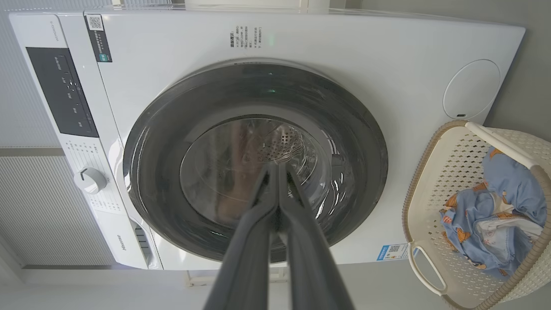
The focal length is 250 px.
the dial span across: 5 centimeters
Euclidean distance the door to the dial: 15 centimeters
